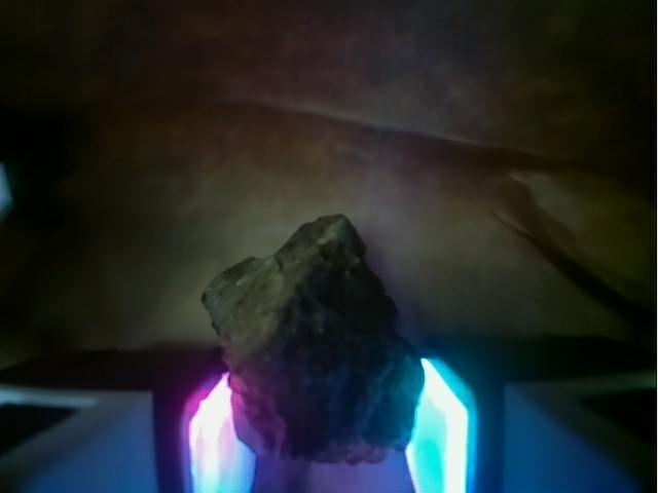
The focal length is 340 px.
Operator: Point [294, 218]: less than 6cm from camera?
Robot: No
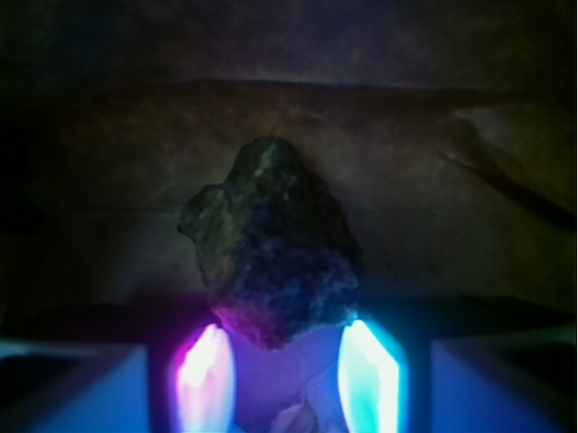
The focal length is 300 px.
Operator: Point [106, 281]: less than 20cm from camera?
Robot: Yes
